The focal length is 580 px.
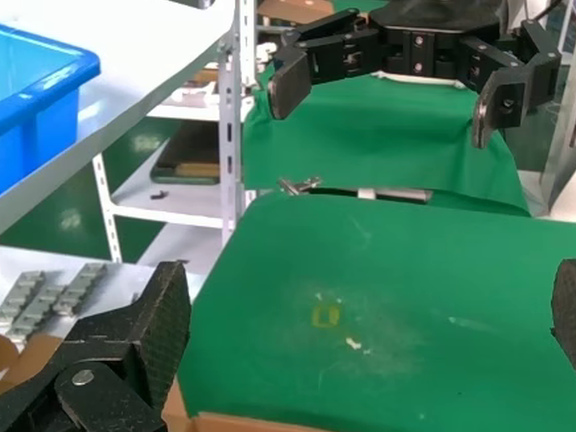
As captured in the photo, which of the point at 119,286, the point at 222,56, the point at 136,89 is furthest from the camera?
the point at 119,286

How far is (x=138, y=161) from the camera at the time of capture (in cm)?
254.8

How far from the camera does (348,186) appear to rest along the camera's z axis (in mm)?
1432

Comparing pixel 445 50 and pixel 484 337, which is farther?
pixel 484 337

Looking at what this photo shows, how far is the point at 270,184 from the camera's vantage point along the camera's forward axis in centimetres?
146.1

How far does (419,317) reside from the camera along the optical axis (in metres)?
0.670

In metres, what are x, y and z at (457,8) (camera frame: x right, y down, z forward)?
(0.097, -0.118, 0.325)

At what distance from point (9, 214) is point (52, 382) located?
28.8 centimetres

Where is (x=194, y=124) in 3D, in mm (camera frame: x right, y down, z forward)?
(-332, -328, 2125)

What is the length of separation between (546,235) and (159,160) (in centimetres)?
135.4

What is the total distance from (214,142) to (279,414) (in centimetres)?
154.3

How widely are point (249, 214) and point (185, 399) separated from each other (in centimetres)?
34.5

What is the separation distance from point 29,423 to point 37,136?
1.004ft

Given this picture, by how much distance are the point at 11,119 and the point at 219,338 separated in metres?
0.366

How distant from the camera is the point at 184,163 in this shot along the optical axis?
1.876 m

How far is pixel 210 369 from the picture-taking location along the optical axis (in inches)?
23.73

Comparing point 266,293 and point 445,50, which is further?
point 266,293

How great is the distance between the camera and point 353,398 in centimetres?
56.9

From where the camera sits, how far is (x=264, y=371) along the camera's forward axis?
0.600 m

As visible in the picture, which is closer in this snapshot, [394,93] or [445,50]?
[445,50]

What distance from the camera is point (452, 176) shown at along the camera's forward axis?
1357mm

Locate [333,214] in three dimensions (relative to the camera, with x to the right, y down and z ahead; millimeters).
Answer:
(70, -1, 862)

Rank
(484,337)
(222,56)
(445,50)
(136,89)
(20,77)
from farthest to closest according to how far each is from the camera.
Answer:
(222,56) → (484,337) → (136,89) → (20,77) → (445,50)
